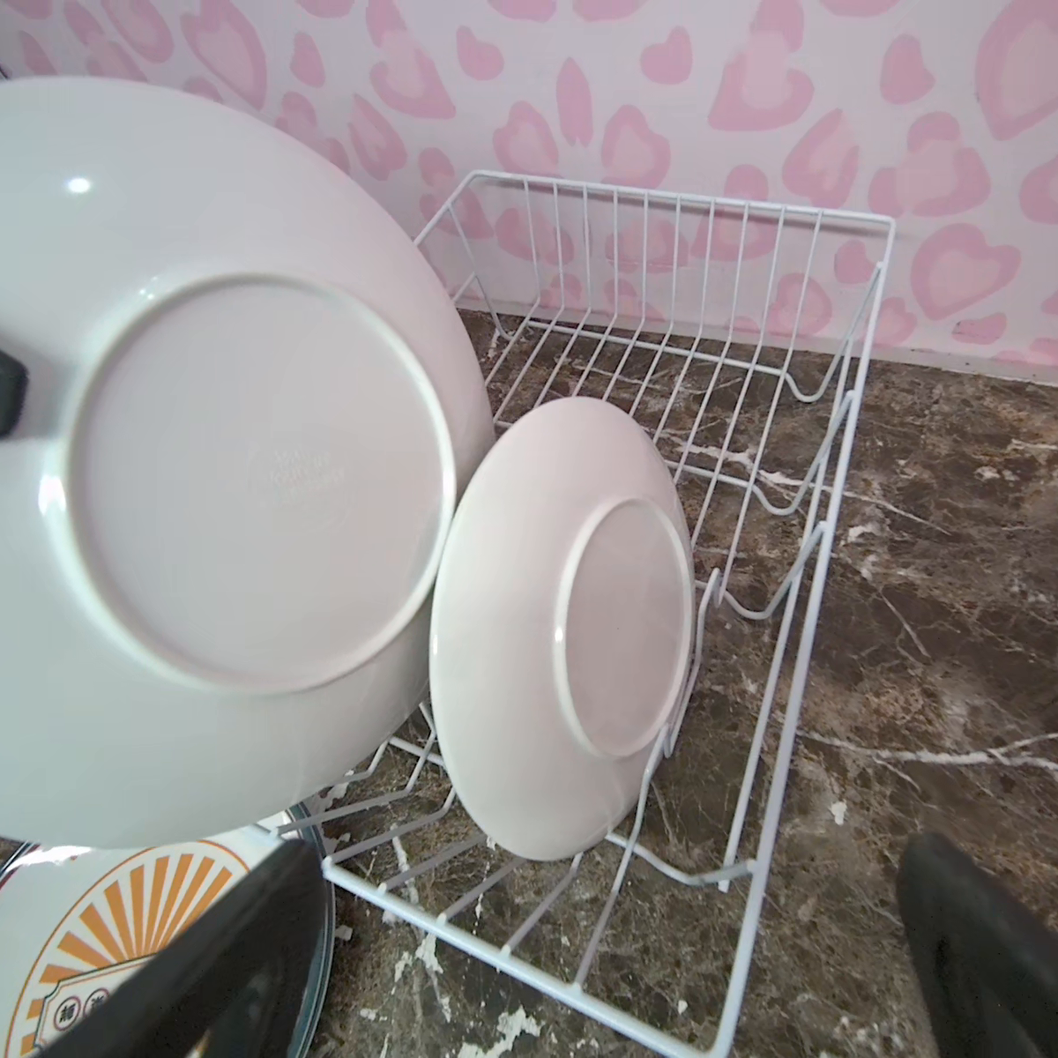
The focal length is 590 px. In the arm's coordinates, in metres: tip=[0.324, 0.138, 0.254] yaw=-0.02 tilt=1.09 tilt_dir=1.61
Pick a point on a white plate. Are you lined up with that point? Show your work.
White plate: at (562, 629)
Spot straight below the gripper: (653, 942)
Offset right in the picture ≈ -0.023 m
Offset up in the picture ≈ 0.083 m
Picture right, in the arm's axes = (cos(yaw), sin(yaw)) = (cos(-0.02), sin(-0.02)) = (1.000, -0.020)
Picture up, in the arm's axes = (-sin(yaw), cos(yaw)) = (0.020, 1.000)
Move = offset right × picture right + offset up × picture up = -0.023 × (1.000, -0.020) + 0.083 × (0.020, 1.000) = (-0.021, 0.083) m
Target = tip + move = (0.324, 0.138) + (-0.021, 0.083) = (0.303, 0.221) m
Length of the move = √((-0.021)² + 0.083²) = 0.086 m
Lined up (within 0.02 m)? 0.086 ≥ 0.02, so no
